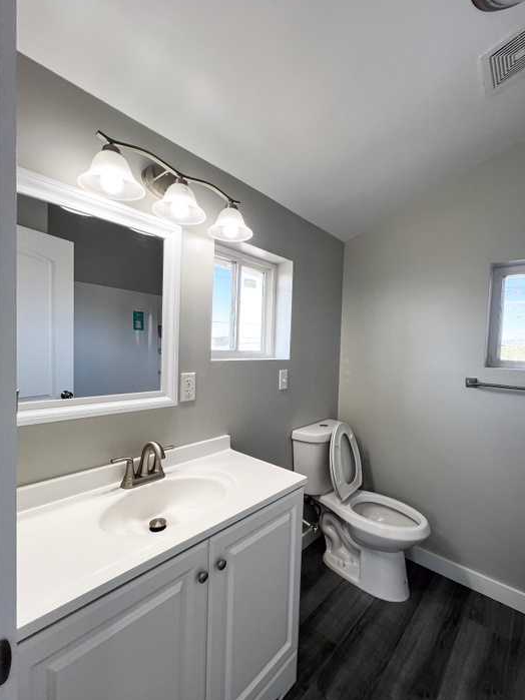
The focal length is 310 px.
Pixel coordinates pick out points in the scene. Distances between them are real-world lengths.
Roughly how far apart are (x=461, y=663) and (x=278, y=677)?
0.84m

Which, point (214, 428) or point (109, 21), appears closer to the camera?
point (109, 21)

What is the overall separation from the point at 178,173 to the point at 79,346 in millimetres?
705

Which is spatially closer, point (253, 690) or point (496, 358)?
point (253, 690)

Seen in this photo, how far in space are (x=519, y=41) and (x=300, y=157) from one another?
83 centimetres

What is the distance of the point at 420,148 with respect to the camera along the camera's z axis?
1509 mm

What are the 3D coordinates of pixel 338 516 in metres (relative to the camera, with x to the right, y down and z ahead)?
(0.45, 1.00, 1.79)

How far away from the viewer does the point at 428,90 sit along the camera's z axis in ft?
4.02

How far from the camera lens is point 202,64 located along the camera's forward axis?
101cm

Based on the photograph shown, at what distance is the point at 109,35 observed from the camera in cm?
90

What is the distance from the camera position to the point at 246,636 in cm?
95

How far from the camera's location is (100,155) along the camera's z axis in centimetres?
95

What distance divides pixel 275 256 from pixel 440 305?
1021mm

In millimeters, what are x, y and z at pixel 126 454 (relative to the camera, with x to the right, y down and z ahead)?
(-499, 387, 1131)

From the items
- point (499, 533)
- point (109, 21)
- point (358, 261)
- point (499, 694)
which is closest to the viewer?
point (109, 21)

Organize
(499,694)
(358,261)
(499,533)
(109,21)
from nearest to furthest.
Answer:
(109,21)
(499,694)
(499,533)
(358,261)

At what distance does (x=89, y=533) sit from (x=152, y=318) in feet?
2.44

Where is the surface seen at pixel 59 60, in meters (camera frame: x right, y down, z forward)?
(-0.58, -0.83, 0.93)

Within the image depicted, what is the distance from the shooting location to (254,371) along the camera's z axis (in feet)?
5.28

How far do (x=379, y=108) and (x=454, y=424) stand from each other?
162cm

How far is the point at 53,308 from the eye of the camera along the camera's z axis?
1.01 m

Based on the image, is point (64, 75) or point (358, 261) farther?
point (358, 261)

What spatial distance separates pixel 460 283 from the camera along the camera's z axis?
1748 mm
